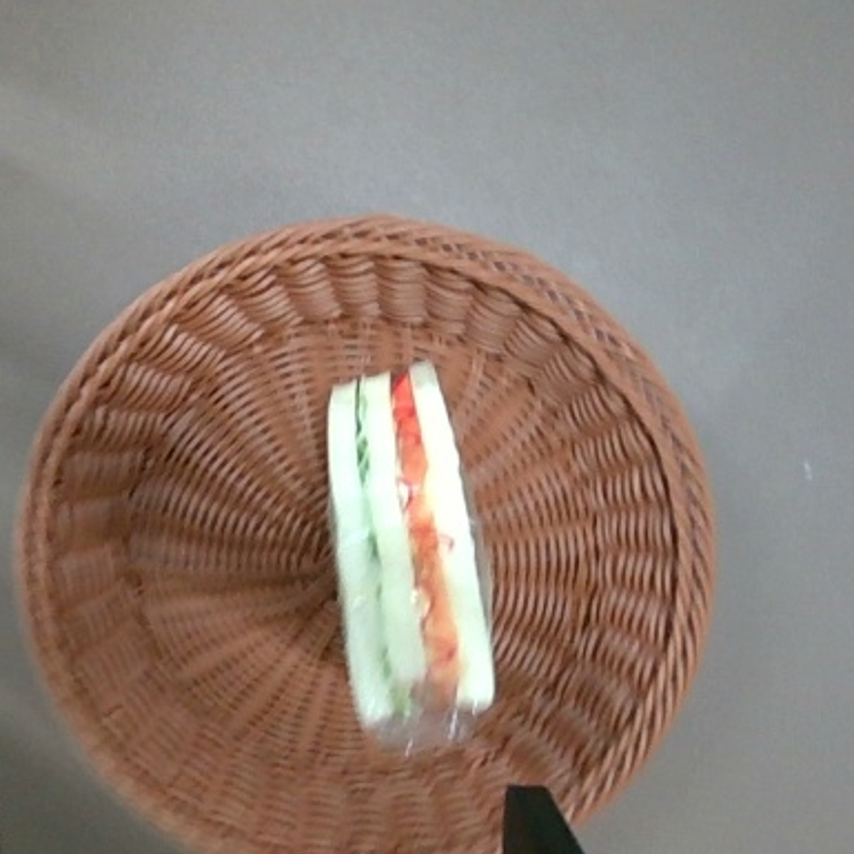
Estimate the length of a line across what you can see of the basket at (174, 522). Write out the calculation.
True span: about 28.8 cm
Edge pixels: (69, 724), (662, 381)
Span in pixels = sqrt((662 - 69)^2 + (724 - 381)^2) = 685 px
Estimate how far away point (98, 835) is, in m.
0.456
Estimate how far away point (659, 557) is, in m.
0.362
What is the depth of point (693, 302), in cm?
38.3
